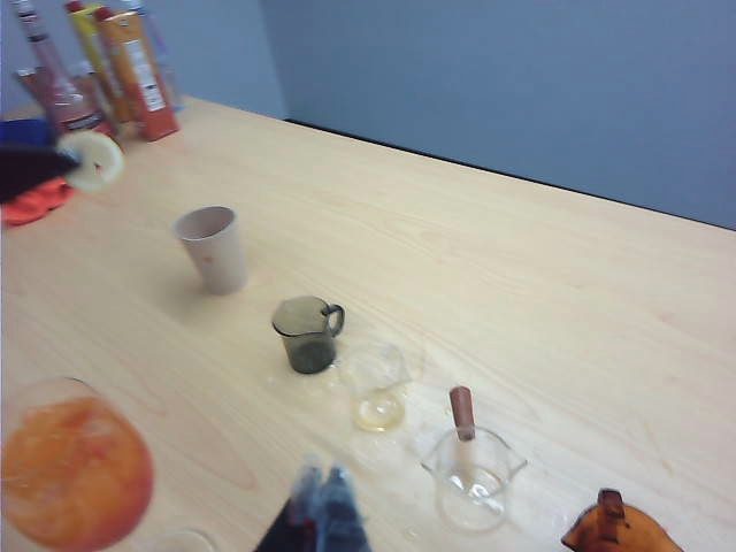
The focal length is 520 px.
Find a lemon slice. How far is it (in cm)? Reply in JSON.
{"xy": [98, 154], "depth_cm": 41.8}
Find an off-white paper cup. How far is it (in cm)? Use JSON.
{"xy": [205, 230], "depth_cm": 65.5}
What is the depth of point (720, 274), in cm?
59.2
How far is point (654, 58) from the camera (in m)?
1.451
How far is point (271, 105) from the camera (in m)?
2.425
